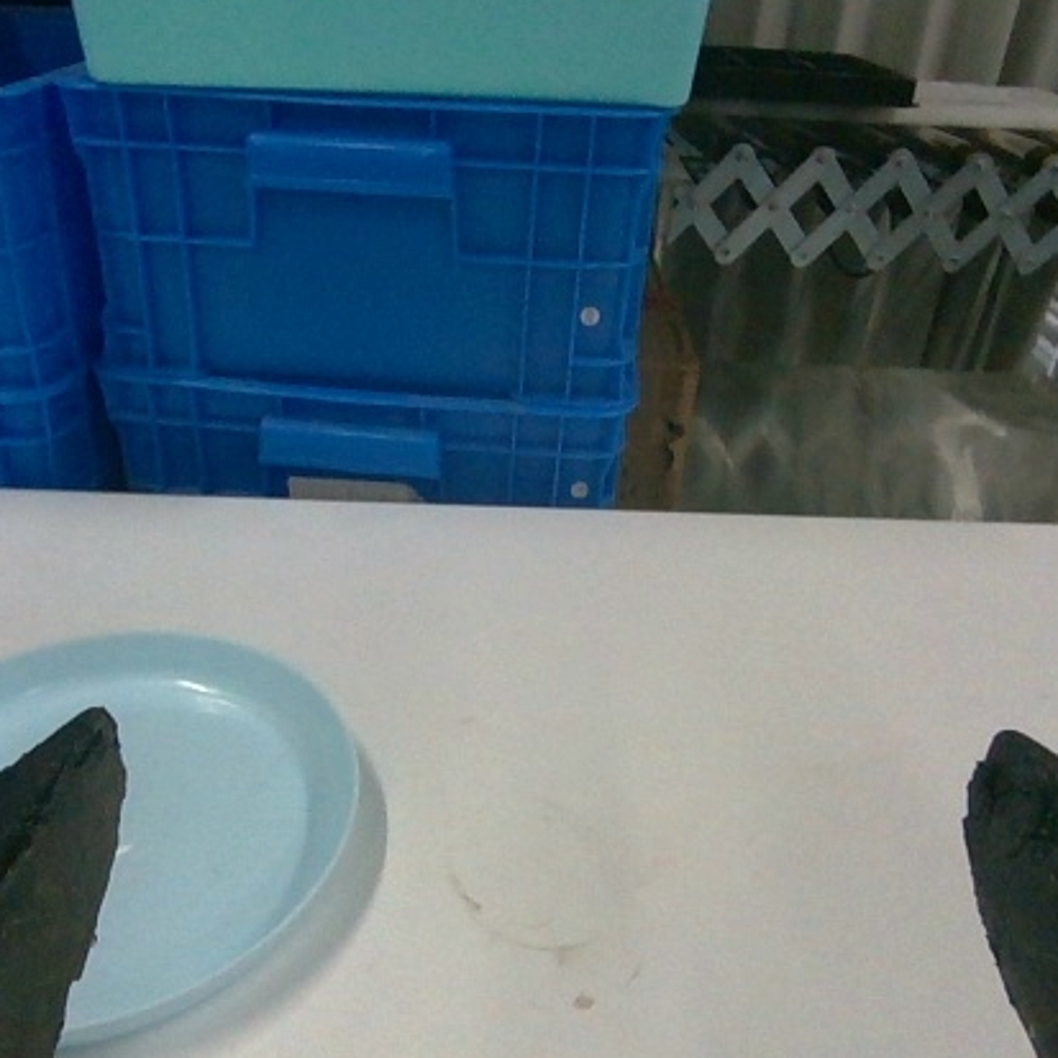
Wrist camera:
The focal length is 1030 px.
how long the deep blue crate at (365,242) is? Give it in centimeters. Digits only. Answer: 30.0
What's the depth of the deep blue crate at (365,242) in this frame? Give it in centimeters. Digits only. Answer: 54.6
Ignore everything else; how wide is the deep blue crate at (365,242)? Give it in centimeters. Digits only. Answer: 15.5
